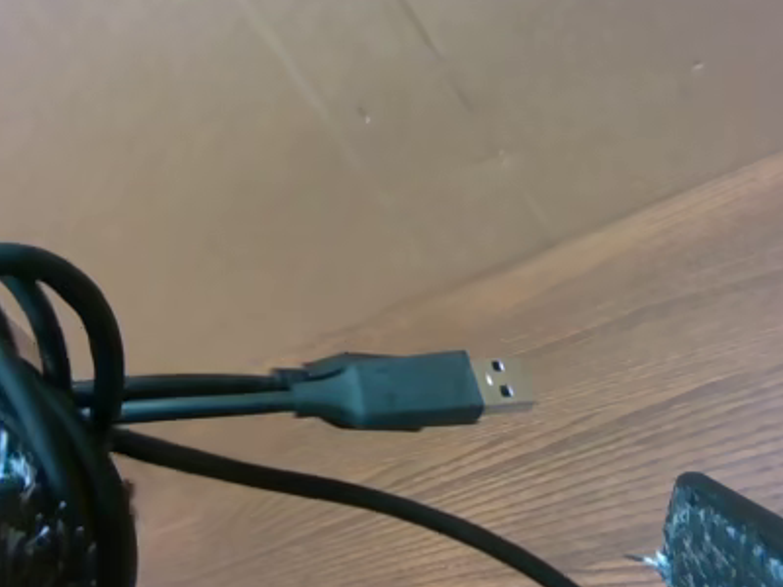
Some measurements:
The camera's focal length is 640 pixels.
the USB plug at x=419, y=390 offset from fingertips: 0.8 cm to the right / 0.1 cm up / 2.7 cm forward
